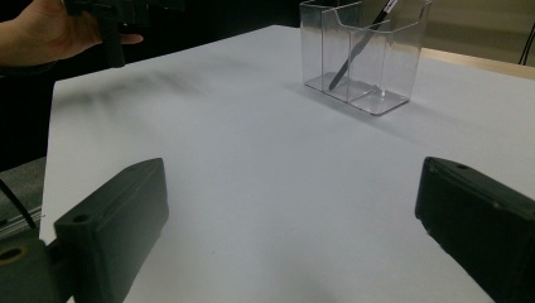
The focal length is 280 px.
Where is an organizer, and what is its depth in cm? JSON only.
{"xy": [357, 49], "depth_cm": 26.9}
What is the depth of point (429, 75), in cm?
35.1
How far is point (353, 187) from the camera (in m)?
0.210
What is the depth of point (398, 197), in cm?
19.6
